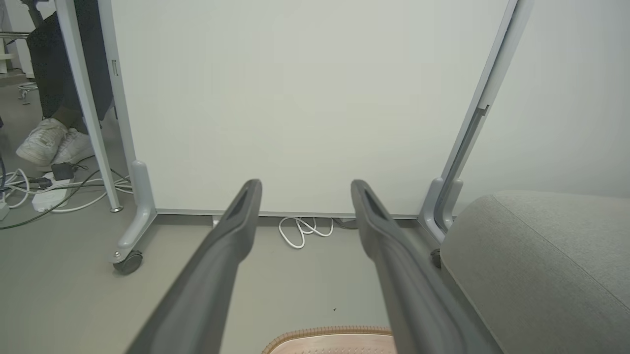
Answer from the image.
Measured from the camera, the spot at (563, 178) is 34.9 in away.
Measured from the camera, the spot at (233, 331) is 20.8 in away.
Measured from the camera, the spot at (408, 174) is 31.7 in away.
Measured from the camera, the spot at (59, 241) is 26.5 in away.
